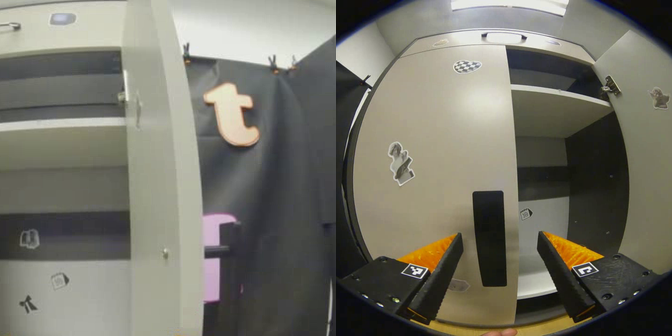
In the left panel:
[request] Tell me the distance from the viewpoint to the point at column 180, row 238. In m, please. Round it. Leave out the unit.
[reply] 0.17
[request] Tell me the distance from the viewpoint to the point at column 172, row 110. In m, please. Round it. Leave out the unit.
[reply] 0.19
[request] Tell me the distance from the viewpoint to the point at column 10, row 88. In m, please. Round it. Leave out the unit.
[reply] 0.59
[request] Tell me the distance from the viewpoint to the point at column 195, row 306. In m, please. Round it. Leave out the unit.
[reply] 0.16
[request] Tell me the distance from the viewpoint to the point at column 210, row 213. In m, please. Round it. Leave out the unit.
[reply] 1.02
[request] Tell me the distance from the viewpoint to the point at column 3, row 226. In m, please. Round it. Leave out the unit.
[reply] 0.67
